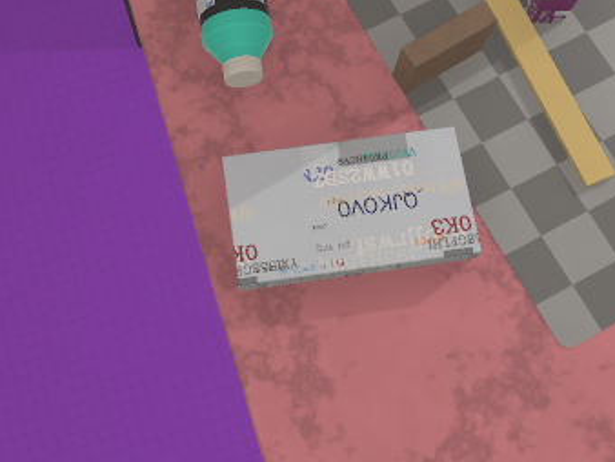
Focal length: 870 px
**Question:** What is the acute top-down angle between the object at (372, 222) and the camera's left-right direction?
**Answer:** 9 deg

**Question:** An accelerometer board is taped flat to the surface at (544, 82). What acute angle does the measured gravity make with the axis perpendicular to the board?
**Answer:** 1 deg

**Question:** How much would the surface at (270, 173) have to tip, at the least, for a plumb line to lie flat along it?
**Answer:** 90 deg

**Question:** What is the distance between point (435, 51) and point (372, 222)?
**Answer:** 13.7 cm

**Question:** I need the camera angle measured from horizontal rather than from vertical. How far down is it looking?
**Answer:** 76 deg

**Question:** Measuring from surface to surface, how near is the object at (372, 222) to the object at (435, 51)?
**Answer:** 4.0 cm

